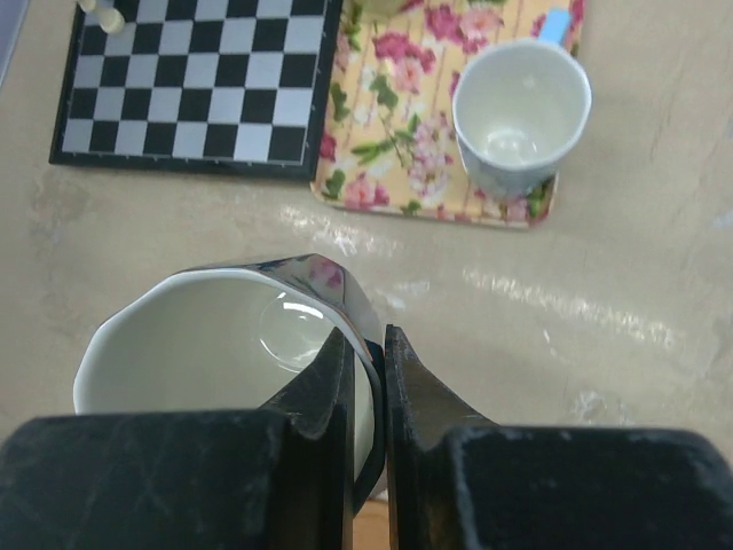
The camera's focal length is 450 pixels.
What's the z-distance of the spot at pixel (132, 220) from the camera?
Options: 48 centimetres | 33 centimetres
48 centimetres
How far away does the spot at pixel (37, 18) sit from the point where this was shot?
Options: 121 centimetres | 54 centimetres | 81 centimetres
54 centimetres
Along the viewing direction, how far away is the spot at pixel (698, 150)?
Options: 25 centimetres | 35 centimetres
35 centimetres
